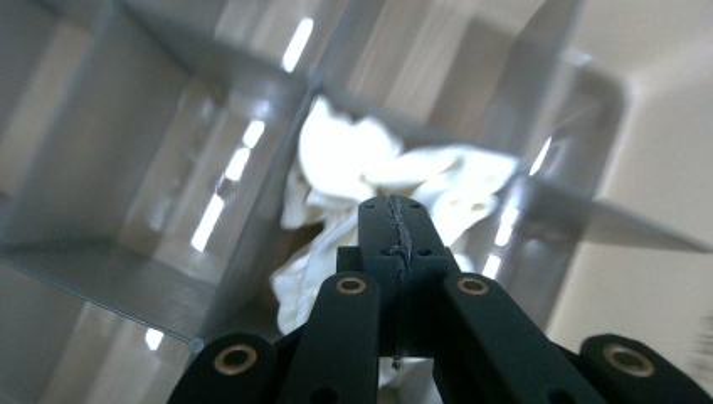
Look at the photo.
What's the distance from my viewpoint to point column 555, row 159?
14.9 cm
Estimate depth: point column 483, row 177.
10.3 cm
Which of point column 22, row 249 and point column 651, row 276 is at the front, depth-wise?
point column 22, row 249
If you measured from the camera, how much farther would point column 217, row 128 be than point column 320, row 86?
4.3 cm
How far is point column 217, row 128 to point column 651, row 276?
18.6 cm
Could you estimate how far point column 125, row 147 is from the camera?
12.7 cm
